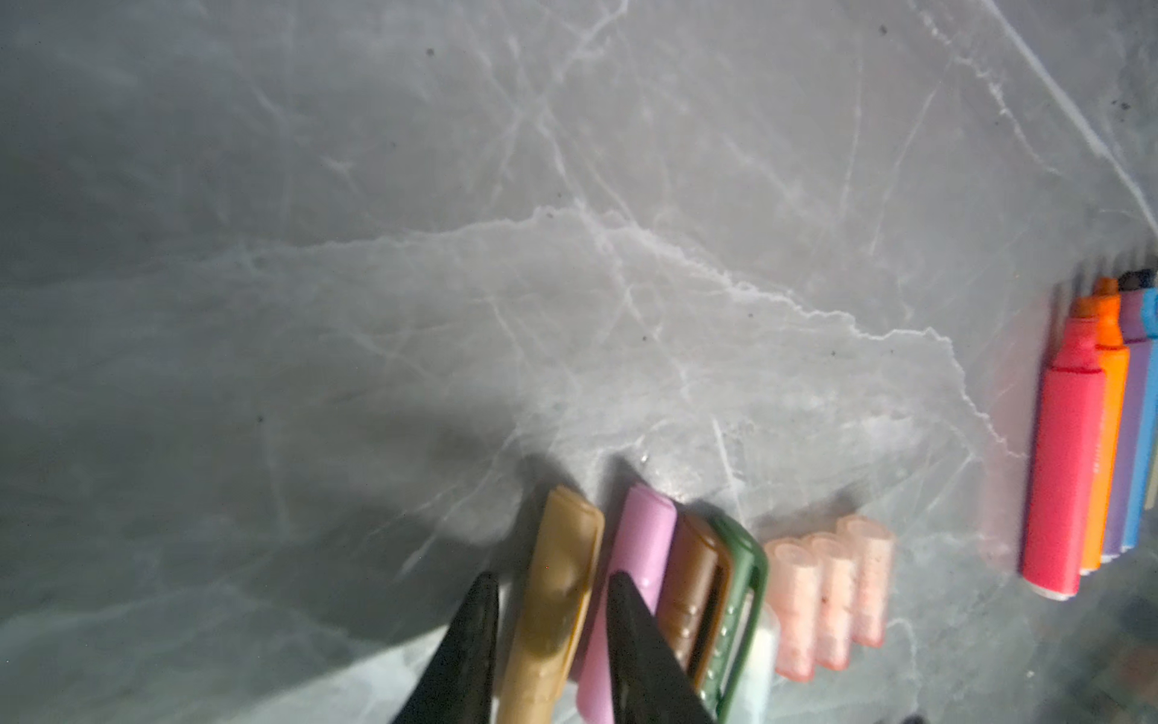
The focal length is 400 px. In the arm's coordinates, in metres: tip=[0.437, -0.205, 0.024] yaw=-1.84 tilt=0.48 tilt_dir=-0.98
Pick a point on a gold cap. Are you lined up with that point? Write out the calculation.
Gold cap: at (555, 626)
Going straight down, the gripper lands at: (552, 600)
Error right in the image ≈ 0.001 m
Error up in the image ≈ -0.006 m
Image right, in the arm's axes = (cos(yaw), sin(yaw)) = (cos(-1.84), sin(-1.84)) = (-0.266, -0.964)
Image up, in the arm's axes = (-sin(yaw), cos(yaw)) = (0.964, -0.266)
Move = error right × image right + error up × image up = 0.001 × (-0.266, -0.964) + (-0.006) × (0.964, -0.266) = (-0.006, 0.001) m
Target = tip + move = (0.437, -0.205) + (-0.006, 0.001) = (0.431, -0.204) m
Distance to move = √((-0.006)² + 0.001²) = 0.006 m
Lined up (within 0.02 m)? 0.006 < 0.02, so yes
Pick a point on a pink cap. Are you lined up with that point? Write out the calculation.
Pink cap: at (637, 557)
Going straight down, the gripper lands at: (552, 600)
Error right in the image ≈ 0.022 m
Error up in the image ≈ 0.006 m
Image right, in the arm's axes = (cos(yaw), sin(yaw)) = (cos(-1.84), sin(-1.84)) = (-0.266, -0.964)
Image up, in the arm's axes = (-sin(yaw), cos(yaw)) = (0.964, -0.266)
Move = error right × image right + error up × image up = 0.022 × (-0.266, -0.964) + 0.006 × (0.964, -0.266) = (0.000, -0.023) m
Target = tip + move = (0.437, -0.205) + (0.000, -0.023) = (0.437, -0.228) m
Distance to move = √(0.000² + (-0.023)²) = 0.023 m
Lined up (within 0.02 m)? 0.023 ≥ 0.02, so no
